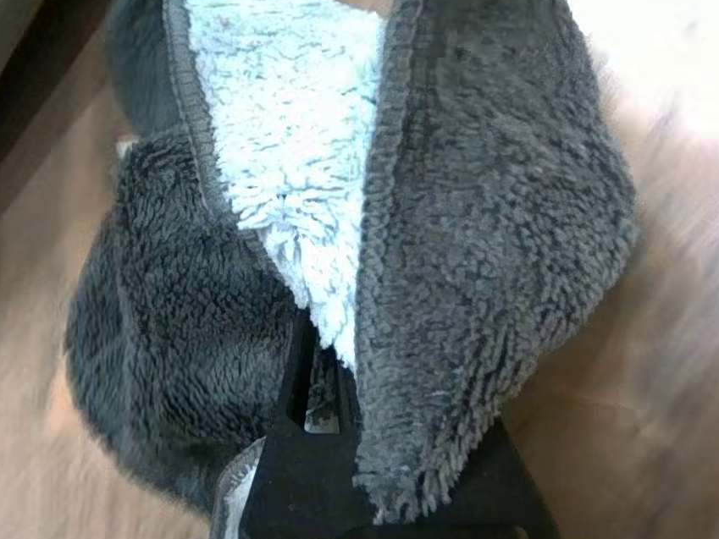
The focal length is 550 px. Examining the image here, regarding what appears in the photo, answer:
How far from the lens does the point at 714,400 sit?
116mm

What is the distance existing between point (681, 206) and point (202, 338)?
0.105 metres

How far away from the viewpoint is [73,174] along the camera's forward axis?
0.174 meters

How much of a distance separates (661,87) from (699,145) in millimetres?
14

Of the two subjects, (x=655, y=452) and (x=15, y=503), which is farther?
(x=15, y=503)

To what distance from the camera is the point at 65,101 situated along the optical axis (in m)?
0.170

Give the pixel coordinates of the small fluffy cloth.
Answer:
(373, 231)

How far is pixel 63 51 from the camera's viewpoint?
16.6cm

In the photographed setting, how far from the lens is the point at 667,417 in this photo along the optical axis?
0.392 feet

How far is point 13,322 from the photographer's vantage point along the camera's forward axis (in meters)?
0.200

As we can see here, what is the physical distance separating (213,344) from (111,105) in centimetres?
8.9

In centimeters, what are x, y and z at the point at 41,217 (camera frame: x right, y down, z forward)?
(-11.2, -1.8, 18.4)

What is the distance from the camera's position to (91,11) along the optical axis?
0.159 meters

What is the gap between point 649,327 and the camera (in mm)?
118

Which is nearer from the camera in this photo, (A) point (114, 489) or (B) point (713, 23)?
(B) point (713, 23)

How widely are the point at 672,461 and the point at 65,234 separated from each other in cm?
18.8

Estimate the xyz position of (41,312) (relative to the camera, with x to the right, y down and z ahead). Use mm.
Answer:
(-118, 16, 193)

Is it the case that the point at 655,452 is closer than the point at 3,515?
Yes
